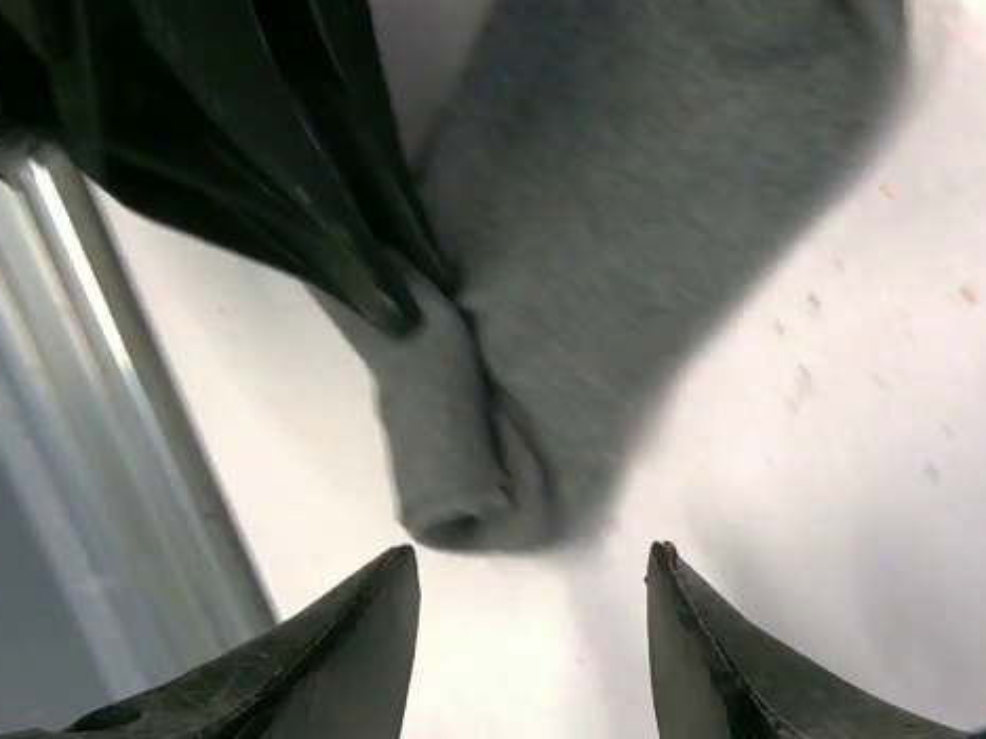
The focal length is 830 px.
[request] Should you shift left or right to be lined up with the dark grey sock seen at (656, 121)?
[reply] right
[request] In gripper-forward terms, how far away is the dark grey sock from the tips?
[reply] ~0.102m
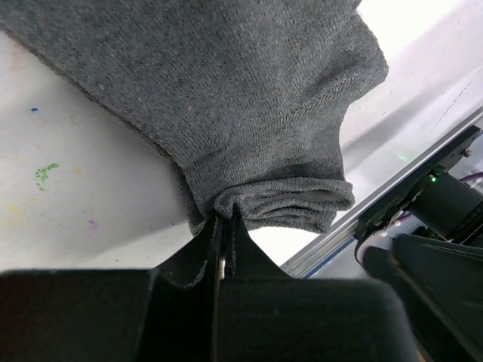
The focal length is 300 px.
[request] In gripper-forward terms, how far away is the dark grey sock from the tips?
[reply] ~0.008m
